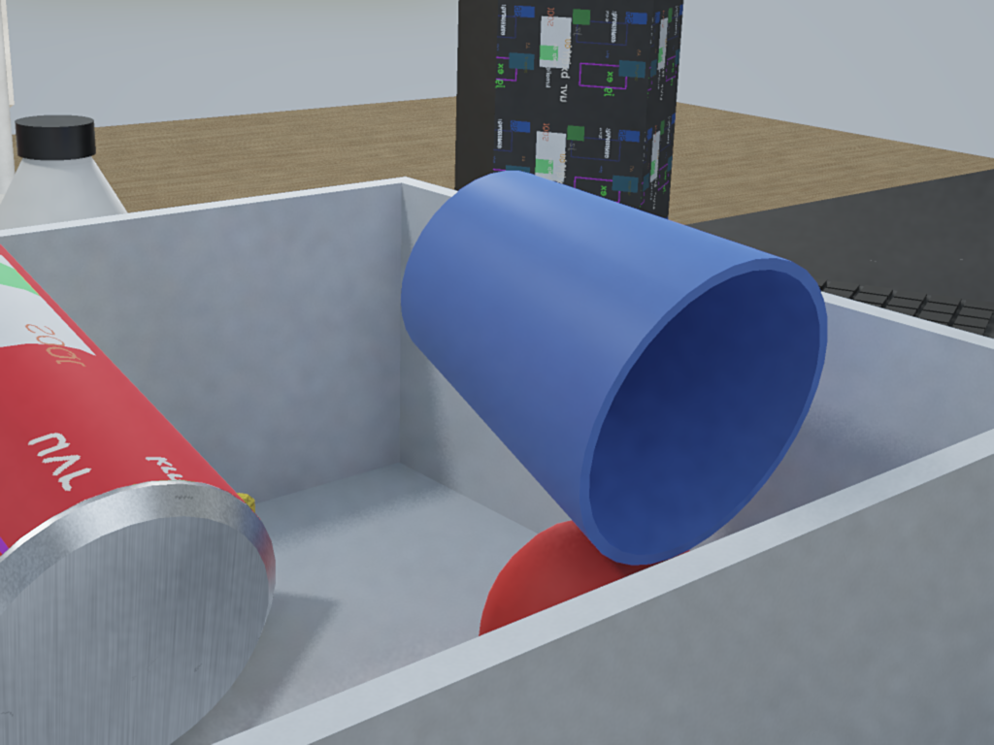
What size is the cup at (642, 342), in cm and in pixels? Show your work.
Actual size: about 11.0 cm
Edges: (491, 173), (766, 481)
Size in pixels = sqrt((766 - 491)^2 + (481 - 173)^2) = 413 px
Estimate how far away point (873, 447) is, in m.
0.40
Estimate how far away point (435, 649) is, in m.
0.44
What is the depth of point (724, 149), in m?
5.04
